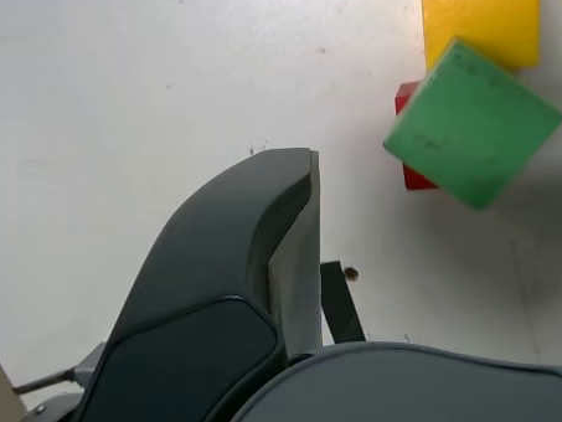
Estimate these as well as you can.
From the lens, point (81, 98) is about 28.2 cm away.
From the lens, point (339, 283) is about 28.0 cm away.
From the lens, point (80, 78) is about 27.7 cm away.
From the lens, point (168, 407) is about 6.3 cm away.
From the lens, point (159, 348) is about 7.1 cm away.
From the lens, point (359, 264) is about 27.2 cm away.
